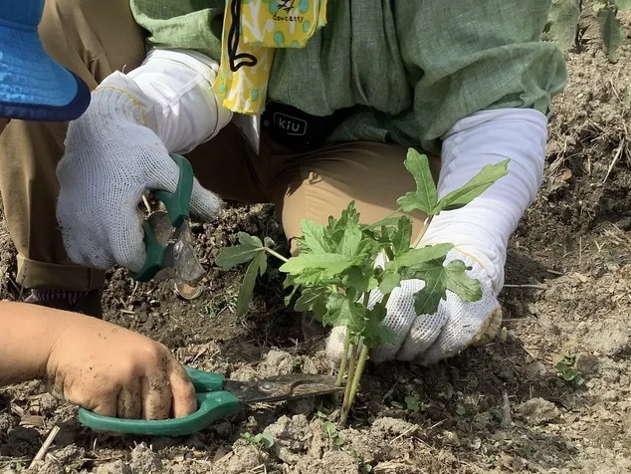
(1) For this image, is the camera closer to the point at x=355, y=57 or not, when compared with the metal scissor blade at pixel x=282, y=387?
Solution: No.
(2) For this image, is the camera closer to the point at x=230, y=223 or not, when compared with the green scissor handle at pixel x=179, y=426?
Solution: No.
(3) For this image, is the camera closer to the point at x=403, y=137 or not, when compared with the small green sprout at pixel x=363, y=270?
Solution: No.
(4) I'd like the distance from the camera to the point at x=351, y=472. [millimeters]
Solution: That's 780 mm.
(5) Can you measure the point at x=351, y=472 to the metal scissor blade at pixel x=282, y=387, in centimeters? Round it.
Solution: The distance is about 9 cm.
